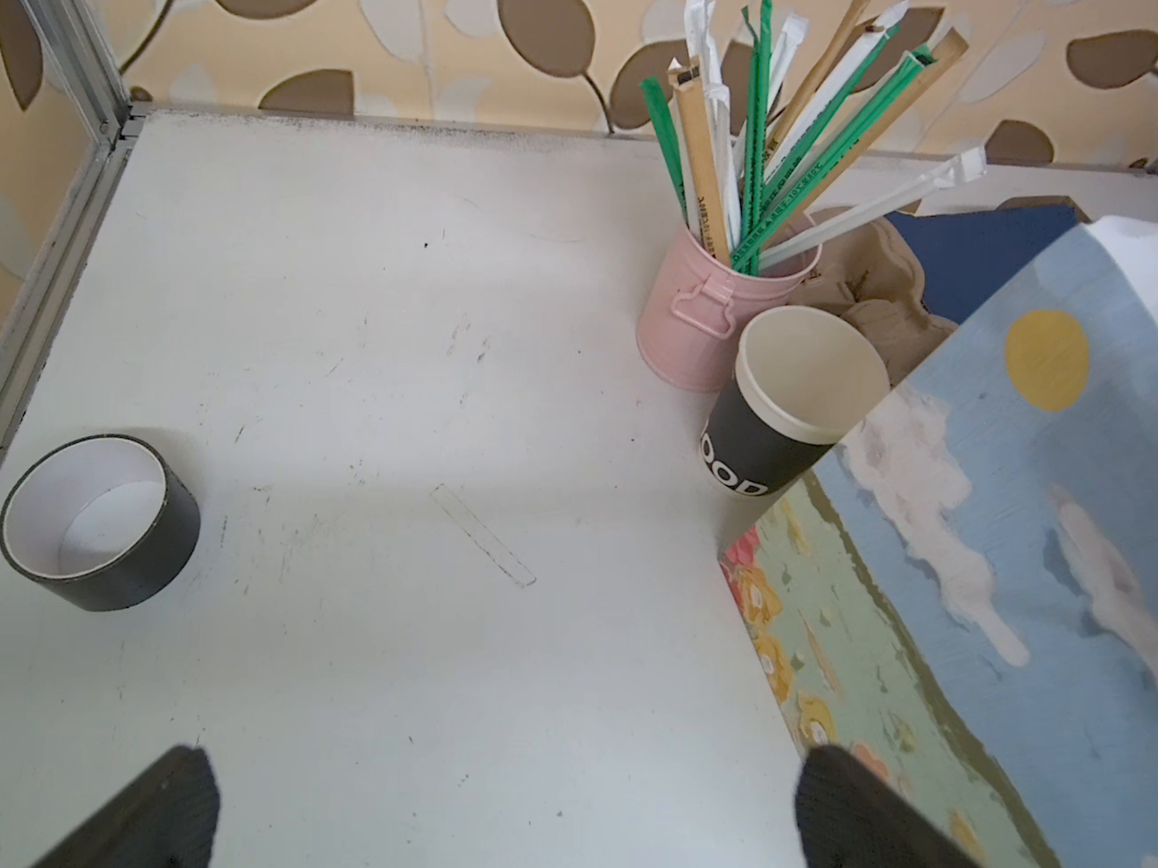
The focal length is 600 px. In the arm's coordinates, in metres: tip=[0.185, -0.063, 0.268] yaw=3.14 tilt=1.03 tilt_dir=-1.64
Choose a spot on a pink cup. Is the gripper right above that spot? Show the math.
Pink cup: at (705, 298)
Where the gripper would land: (446, 829)
Gap right in the image ≈ 0.158 m
Gap up in the image ≈ 0.284 m
Image right, in the arm's axes = (cos(yaw), sin(yaw)) = (cos(3.14), sin(3.14)) = (-1.000, 0.002)
Image up, in the arm's axes = (-sin(yaw), cos(yaw)) = (-0.002, -1.000)
Move = gap right × image right + gap up × image up = 0.158 × (-1.000, 0.002) + 0.284 × (-0.002, -1.000) = (-0.159, -0.284) m
Goal = tip + move = (0.185, -0.063) + (-0.159, -0.284) = (0.026, -0.347) m
Distance to move = √((-0.159)² + (-0.284)²) = 0.325 m
Lined up (within 0.02 m)? 0.325 ≥ 0.02, so no
